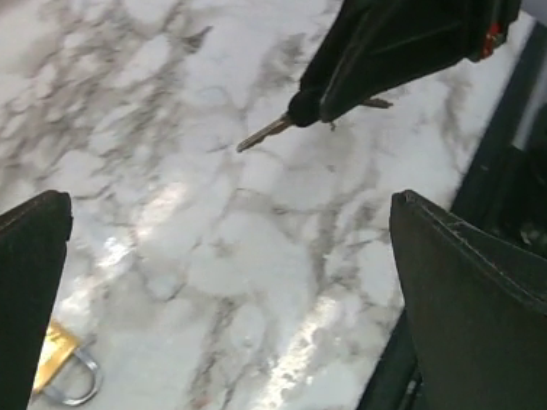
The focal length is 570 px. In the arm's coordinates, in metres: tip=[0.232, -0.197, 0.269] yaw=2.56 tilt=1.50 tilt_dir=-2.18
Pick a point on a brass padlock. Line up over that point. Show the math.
Brass padlock: at (63, 348)
Going straight down, the gripper lands at: (111, 394)
Offset right in the picture ≈ -0.033 m
Offset up in the picture ≈ 0.021 m
Picture right, in the arm's axes = (cos(yaw), sin(yaw)) = (cos(2.56), sin(2.56)) = (-0.836, 0.549)
Picture up, in the arm's axes = (-sin(yaw), cos(yaw)) = (-0.549, -0.836)
Move = offset right · picture right + offset up · picture up = -0.033 · (-0.836, 0.549) + 0.021 · (-0.549, -0.836) = (0.016, -0.036) m
Goal = tip + move = (0.232, -0.197) + (0.016, -0.036) = (0.248, -0.233) m
Distance to move = √(0.016² + (-0.036)²) = 0.039 m
Lined up to begin with (within 0.02 m)? 0.039 ≥ 0.02, so no
